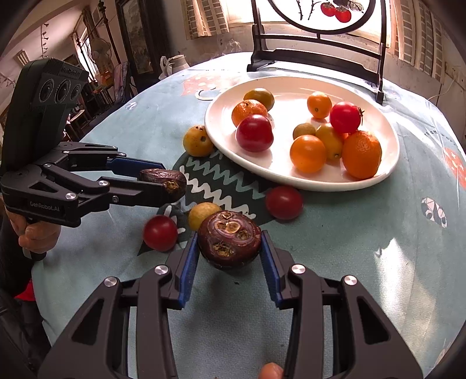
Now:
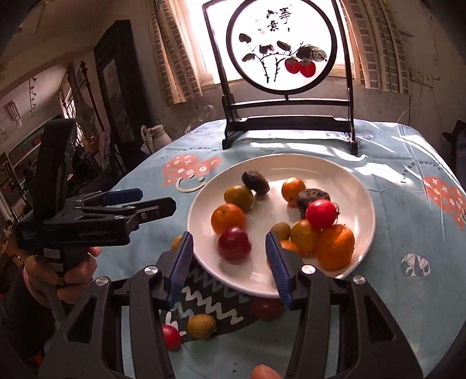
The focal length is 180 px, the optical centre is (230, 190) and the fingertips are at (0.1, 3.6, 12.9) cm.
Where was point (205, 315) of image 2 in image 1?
[212, 204]
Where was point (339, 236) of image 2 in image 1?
[367, 140]
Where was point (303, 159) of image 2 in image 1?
[331, 86]
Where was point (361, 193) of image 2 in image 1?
[385, 126]
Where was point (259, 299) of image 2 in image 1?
[278, 189]
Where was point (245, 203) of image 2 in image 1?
[269, 105]
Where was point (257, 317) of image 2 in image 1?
[272, 215]
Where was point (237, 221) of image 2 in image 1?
[261, 113]
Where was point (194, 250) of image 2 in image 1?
[211, 135]
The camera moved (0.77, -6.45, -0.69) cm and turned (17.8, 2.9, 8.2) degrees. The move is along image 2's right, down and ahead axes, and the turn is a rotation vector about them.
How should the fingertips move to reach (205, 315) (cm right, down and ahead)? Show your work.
Match in image 1: (212, 204)
Lens distortion: too large to triangulate
Depth ≈ 14.3 cm
Right of the camera ≈ -2.4 cm
Down from the camera ≈ 12.2 cm
From the fingertips = (right, down, depth) − fingertips = (-2.4, 12.2, 14.3) − (0.1, 3.6, 12.9) = (-2.5, 8.6, 1.4) cm
Between the fingers? no
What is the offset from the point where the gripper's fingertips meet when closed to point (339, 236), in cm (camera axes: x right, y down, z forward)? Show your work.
Match in image 1: (367, 140)
Lens distortion: too large to triangulate
Depth ≈ 14.1 cm
Right of the camera ≈ 10.1 cm
Down from the camera ≈ 4.3 cm
From the fingertips = (right, down, depth) − fingertips = (10.1, 4.3, 14.1) − (0.1, 3.6, 12.9) = (10.0, 0.7, 1.2) cm
Between the fingers? no
